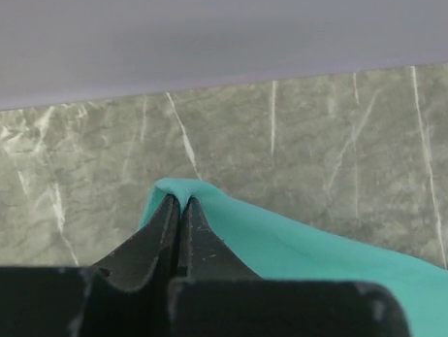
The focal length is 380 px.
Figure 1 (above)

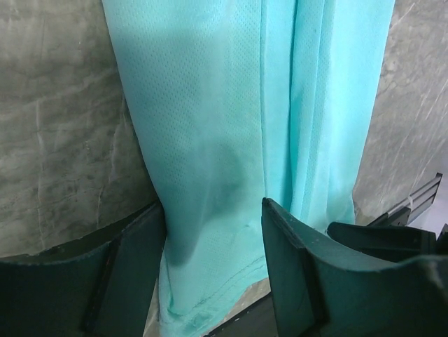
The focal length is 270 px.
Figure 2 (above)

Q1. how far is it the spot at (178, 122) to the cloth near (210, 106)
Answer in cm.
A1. 2.0

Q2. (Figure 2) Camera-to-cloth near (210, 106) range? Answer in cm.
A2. 13.8

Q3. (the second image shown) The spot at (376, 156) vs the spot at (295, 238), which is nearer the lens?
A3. spot at (295, 238)

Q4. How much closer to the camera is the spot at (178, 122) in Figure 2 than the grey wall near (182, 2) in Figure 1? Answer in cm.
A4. 18.1

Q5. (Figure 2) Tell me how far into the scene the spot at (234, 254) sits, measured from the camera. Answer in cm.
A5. 18.7

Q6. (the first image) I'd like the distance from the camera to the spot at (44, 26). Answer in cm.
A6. 27.0

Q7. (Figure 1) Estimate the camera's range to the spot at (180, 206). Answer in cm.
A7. 13.0

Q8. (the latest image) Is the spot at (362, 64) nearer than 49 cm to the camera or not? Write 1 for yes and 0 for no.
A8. 1

